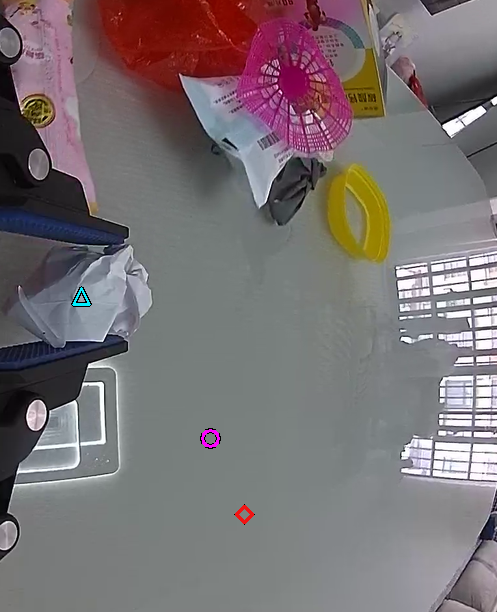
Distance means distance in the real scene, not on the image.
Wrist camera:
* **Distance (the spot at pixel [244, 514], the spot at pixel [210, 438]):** 5.8 centimetres
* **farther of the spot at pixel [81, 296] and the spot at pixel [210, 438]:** the spot at pixel [210, 438]
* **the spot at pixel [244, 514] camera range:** 21.4 centimetres
